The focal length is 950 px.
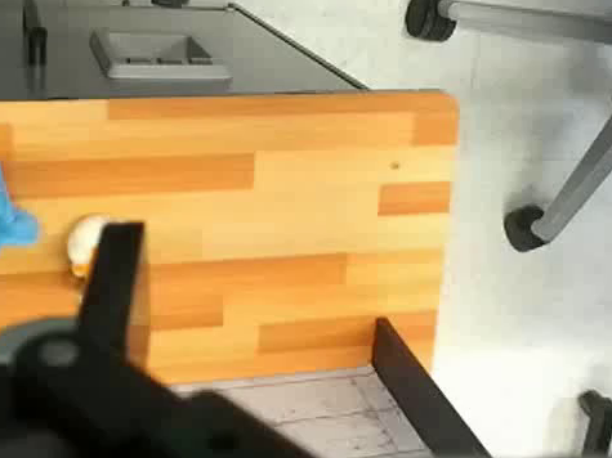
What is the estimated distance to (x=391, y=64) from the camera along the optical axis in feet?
4.316

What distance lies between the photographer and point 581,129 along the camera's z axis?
4.733ft

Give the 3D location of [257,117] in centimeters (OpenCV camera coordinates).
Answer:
(-3.9, -8.9, 74.7)

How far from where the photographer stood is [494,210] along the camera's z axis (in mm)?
1461

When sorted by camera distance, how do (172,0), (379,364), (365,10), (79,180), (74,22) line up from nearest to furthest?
(172,0) → (79,180) → (379,364) → (74,22) → (365,10)

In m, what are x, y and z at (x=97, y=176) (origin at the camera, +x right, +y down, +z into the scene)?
(-0.163, -0.041, 0.728)

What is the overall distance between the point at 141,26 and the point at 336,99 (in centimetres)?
38.9

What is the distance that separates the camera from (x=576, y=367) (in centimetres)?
162.7

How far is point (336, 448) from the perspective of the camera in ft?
2.519

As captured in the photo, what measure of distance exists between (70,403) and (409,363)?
733 millimetres

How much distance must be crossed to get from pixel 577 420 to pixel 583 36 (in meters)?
0.725

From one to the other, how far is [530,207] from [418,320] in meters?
0.648

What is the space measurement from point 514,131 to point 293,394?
72.5cm

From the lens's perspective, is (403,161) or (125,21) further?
(125,21)

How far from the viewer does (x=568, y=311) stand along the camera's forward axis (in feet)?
5.173

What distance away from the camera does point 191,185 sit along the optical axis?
2.475 ft

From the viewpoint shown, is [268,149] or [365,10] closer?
[268,149]

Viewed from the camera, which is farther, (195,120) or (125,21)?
(125,21)

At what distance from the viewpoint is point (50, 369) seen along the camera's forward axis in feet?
0.358

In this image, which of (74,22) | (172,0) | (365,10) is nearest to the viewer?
(172,0)

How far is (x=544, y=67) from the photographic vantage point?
1.382 m

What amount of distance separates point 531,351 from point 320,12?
2.253 ft

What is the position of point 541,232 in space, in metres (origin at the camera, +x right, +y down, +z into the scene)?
(0.344, 0.003, 1.414)
